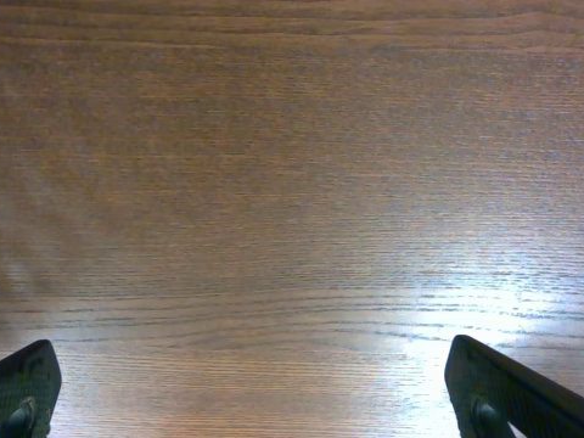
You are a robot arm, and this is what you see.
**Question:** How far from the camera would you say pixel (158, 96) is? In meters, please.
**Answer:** 0.191

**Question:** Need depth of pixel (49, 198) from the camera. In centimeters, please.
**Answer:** 20.2

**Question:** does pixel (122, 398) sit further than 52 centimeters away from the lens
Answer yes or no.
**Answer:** No.

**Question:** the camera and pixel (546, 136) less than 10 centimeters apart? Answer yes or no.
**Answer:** No.

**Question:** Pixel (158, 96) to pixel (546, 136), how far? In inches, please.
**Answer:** 7.8

